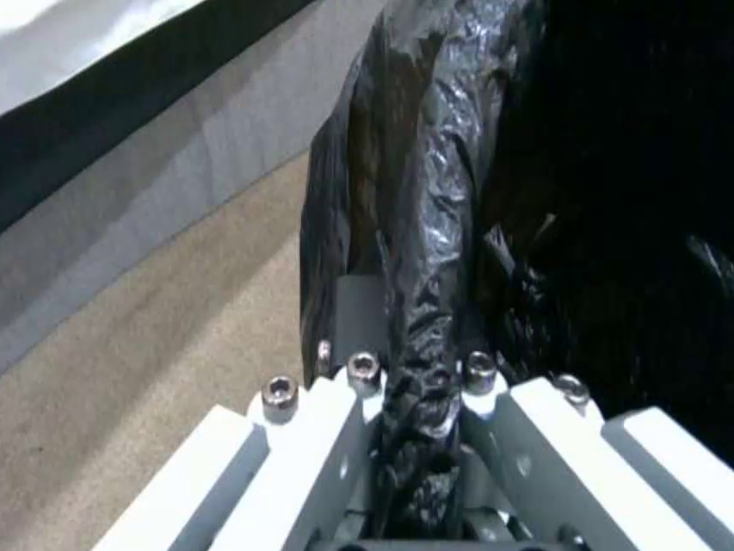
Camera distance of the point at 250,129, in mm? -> 542 mm
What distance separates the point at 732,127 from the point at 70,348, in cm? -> 58.8 cm
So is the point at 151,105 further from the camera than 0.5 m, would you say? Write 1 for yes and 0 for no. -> 0
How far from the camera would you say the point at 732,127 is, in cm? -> 17.7 cm
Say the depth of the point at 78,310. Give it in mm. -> 494 mm
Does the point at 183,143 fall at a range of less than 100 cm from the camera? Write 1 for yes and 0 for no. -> 1
